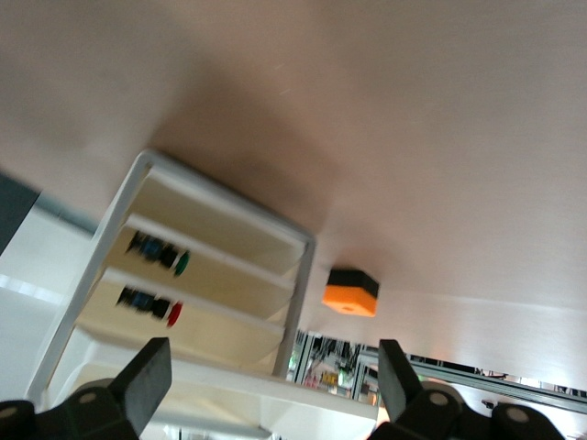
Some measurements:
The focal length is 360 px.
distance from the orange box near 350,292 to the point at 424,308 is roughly 21.7 cm
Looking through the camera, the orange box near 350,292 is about 63.9 cm away.
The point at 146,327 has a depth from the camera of 46.7 cm.
